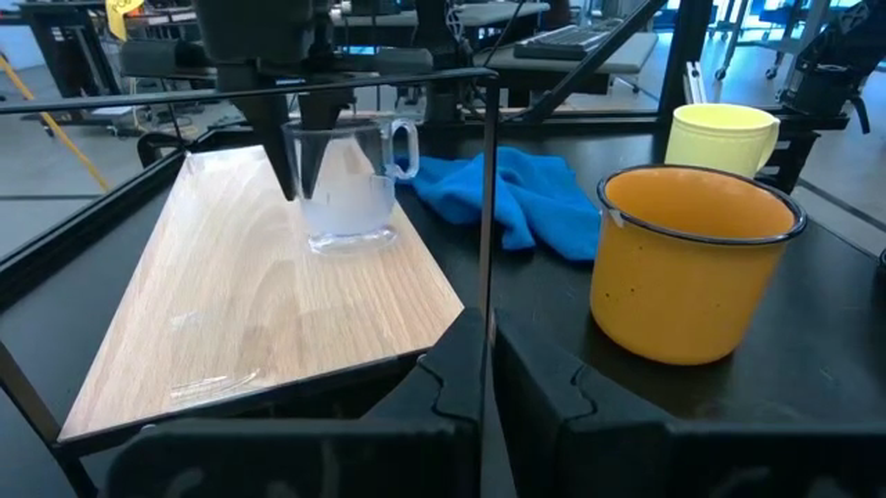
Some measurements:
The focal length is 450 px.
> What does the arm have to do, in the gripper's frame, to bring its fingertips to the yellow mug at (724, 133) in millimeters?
246 mm right; 19 mm up; 329 mm forward
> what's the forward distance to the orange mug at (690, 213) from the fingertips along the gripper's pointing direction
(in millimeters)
207 mm
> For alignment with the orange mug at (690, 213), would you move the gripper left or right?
right
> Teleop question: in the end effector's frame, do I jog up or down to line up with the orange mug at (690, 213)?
down
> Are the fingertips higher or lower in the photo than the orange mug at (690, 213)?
lower
